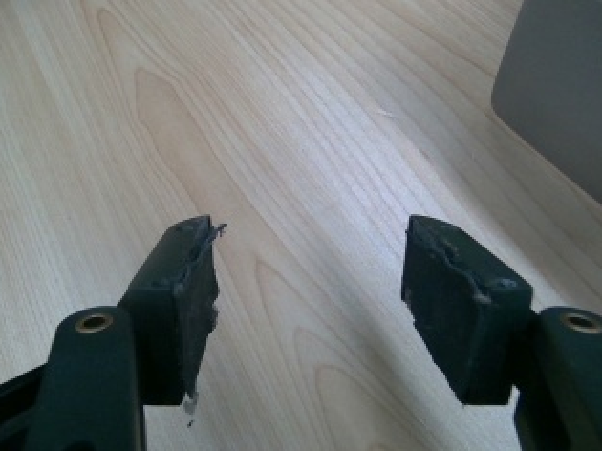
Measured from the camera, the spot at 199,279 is 3 inches away.
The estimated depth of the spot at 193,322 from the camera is 3 inches.
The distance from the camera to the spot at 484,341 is 3 inches.
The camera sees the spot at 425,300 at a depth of 4 inches.
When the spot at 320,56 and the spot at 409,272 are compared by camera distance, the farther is the spot at 320,56.
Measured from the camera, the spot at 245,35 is 8 inches away.
